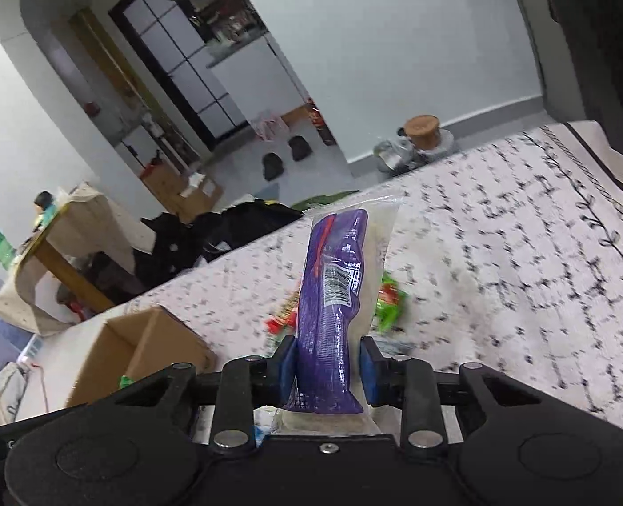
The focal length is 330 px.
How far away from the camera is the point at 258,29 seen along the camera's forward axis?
2.091m

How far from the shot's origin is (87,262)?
1306mm

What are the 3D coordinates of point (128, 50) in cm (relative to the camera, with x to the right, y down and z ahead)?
(-182.3, -199.5, 244.7)

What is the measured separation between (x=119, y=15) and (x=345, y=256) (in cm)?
366.1

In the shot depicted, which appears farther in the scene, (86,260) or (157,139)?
(157,139)

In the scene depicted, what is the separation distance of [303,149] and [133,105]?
7.061 feet

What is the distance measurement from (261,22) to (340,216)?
2.654 m

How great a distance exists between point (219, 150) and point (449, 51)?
2506 mm

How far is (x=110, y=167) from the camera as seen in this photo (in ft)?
5.186

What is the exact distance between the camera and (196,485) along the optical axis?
0.043m

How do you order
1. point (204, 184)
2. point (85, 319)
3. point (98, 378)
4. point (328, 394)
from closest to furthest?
1. point (328, 394)
2. point (98, 378)
3. point (85, 319)
4. point (204, 184)

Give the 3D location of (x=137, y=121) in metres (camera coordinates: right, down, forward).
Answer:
(-1.643, -1.242, 2.643)

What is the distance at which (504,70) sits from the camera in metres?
1.017

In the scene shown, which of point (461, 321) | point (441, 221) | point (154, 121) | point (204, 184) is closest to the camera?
point (461, 321)

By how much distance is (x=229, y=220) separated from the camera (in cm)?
121.4

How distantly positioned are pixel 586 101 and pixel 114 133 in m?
3.236

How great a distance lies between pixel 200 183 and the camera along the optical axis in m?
1.985

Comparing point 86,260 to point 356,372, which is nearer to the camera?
point 356,372

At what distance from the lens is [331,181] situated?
4.950 ft

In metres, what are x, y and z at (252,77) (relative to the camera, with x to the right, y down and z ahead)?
(-0.463, -1.341, 2.266)

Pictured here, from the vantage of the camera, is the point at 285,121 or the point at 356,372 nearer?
the point at 356,372

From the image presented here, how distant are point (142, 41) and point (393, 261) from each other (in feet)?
11.282

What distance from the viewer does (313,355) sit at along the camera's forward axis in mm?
127
